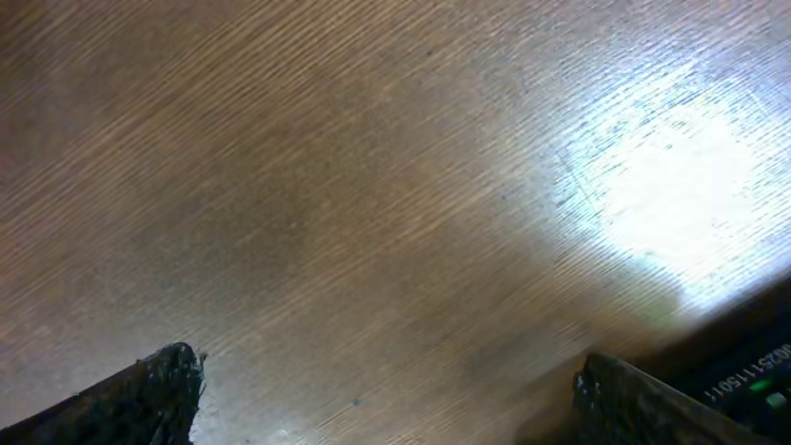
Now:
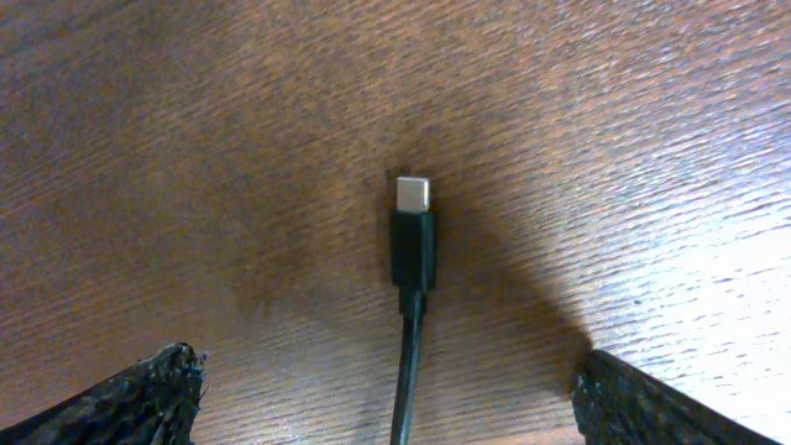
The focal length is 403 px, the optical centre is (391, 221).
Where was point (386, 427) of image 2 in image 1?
out of view
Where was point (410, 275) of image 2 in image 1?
out of view
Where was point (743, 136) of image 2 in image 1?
out of view
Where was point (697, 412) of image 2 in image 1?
on the gripper
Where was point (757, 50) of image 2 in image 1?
out of view
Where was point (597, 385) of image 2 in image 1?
on the gripper
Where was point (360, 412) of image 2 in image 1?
out of view
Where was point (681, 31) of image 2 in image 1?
out of view
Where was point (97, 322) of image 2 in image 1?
out of view
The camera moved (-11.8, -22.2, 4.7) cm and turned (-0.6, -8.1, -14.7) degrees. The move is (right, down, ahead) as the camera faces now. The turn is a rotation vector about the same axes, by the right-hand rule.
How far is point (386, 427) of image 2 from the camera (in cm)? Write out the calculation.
Match in image 1: out of view, so can't triangulate
Depth by eye: about 11.2 cm
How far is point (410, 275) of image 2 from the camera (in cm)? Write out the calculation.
Match in image 1: out of view, so can't triangulate
Depth by eye: about 9.5 cm
